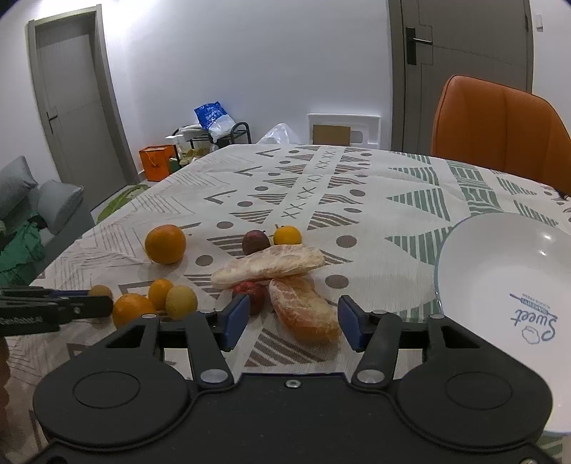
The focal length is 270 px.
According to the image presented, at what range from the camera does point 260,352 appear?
0.17 metres

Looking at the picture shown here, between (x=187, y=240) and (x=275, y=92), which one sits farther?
(x=275, y=92)

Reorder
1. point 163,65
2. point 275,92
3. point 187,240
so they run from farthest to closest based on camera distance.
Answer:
point 163,65 > point 275,92 > point 187,240

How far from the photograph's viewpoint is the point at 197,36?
60.10 inches

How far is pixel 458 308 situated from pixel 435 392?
130 millimetres

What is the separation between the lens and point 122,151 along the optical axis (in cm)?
223.3

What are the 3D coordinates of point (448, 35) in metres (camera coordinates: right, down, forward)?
(0.874, -1.130, 0.978)

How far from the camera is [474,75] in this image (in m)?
1.05

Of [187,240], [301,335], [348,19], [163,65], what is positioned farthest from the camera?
[163,65]

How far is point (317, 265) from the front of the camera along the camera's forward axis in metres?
0.20

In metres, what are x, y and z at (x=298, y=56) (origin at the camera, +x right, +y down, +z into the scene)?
(0.035, -1.147, 1.423)

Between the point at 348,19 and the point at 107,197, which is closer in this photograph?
the point at 348,19

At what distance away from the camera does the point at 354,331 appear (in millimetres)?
97

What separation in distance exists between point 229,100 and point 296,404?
6.884 ft

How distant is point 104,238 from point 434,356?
381 mm

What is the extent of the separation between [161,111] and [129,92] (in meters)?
0.55

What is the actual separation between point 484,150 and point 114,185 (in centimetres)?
302.2

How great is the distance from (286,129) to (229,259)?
153.5 centimetres

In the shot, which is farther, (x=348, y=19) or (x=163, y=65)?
(x=163, y=65)

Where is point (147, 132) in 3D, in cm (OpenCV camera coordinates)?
(-147.4, -105.1, 226.5)

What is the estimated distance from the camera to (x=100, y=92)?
6.048 feet

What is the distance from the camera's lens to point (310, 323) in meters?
0.16

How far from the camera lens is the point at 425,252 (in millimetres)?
223
